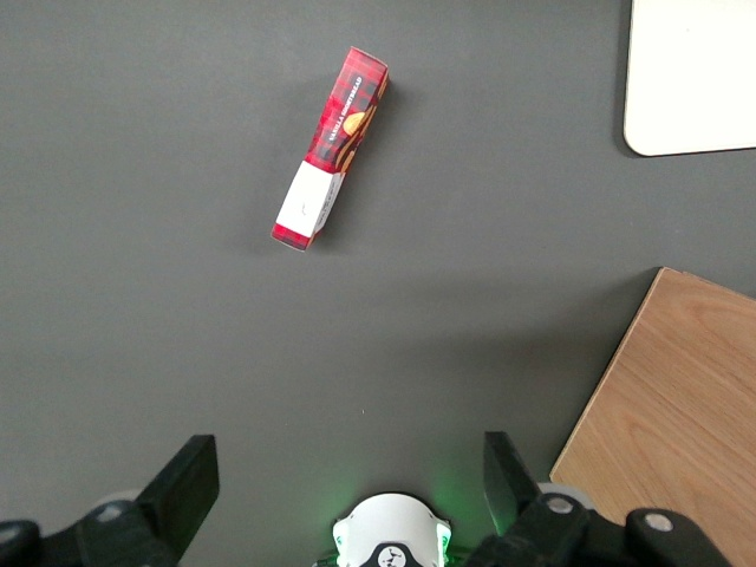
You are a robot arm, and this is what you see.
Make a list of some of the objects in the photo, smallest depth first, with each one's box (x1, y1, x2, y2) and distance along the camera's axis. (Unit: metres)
1. red plaid cookie box: [272, 47, 389, 250], 0.464 m
2. brown wooden board: [552, 268, 756, 567], 0.510 m
3. white laptop: [625, 0, 756, 156], 0.533 m

